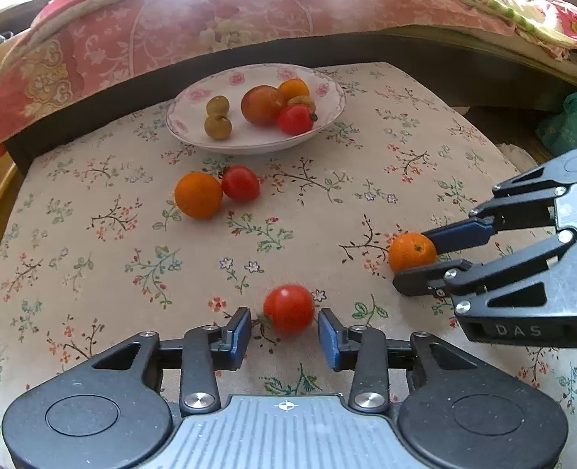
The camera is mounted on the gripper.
The distance of the flowered cloth at column 94, row 258 from the tomato at column 289, row 309 is about 171 mm.
Relative to the camera, the flowered cloth at column 94, row 258 sits at a depth of 199 mm.
Of the spot at column 327, row 344 and the tomato at column 289, row 309, the one sitting further away is the tomato at column 289, row 309.
